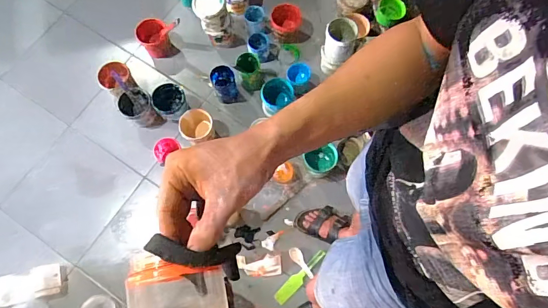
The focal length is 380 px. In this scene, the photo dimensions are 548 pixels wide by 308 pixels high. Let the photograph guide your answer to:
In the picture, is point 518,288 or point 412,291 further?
point 412,291

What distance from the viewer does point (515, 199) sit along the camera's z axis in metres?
0.24

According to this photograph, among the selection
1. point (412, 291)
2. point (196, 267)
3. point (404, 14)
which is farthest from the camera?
point (404, 14)

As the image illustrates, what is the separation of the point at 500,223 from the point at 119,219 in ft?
4.67

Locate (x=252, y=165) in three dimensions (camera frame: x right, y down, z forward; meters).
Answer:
(-0.019, 0.010, 0.326)

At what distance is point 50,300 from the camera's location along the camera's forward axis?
1.32m

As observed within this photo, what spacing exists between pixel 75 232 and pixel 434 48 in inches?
54.14

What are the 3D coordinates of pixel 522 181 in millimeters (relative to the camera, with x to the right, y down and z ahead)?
(162, 18, 243)

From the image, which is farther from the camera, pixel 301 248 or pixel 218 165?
pixel 301 248

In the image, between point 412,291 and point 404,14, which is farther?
point 404,14

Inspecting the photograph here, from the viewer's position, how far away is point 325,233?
1355mm

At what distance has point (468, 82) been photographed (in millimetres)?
299

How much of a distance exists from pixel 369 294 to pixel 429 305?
0.14 metres

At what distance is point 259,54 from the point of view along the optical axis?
5.252 ft

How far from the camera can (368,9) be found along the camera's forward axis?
157.5 cm

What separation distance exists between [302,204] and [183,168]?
112.2cm

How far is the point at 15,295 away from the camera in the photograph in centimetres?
128.0

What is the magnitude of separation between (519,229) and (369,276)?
1.470 feet

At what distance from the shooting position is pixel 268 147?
0.34m

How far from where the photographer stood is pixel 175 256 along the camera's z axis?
1.007 feet

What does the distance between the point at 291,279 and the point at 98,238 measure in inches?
29.04

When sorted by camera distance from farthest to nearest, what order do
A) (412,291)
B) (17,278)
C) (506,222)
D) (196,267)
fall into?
(17,278) > (412,291) > (196,267) > (506,222)

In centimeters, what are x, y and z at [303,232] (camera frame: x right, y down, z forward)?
(10.9, 29.3, 140.9)
